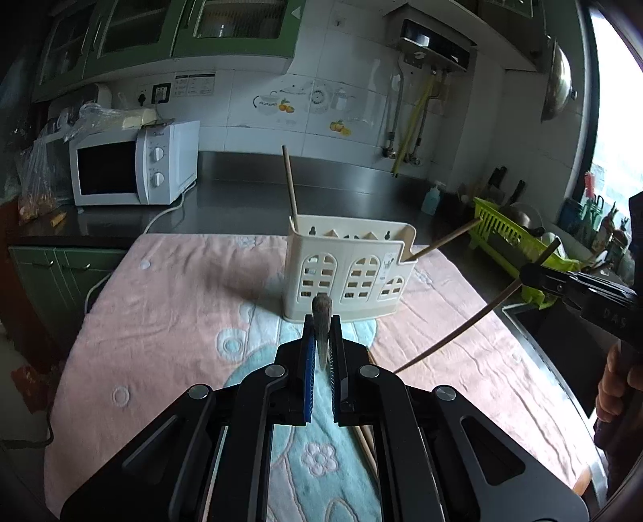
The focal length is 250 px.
### Depth comparison between the pink towel at (169, 305) and the point at (407, 420): which is farther? Use a full sentence.
From the camera's viewpoint, the farther of the pink towel at (169, 305) and the point at (407, 420) is the pink towel at (169, 305).

### In terms of distance from the camera, does the white microwave at (132, 164) exceed the green dish rack at (510, 240)?
Nope

### Distance between the white microwave at (132, 164) and the pink towel at (169, 305) please
I need it in mm. Use a full sentence.
distance from the white microwave at (132, 164) to the pink towel at (169, 305) is roughly 518 millimeters

### From the camera's point of view, which is nearer: the point at (357, 184) or the cream utensil holder at (348, 277)? Use a full sentence.
Weighing the point at (357, 184) against the cream utensil holder at (348, 277) for camera distance, the nearer is the cream utensil holder at (348, 277).

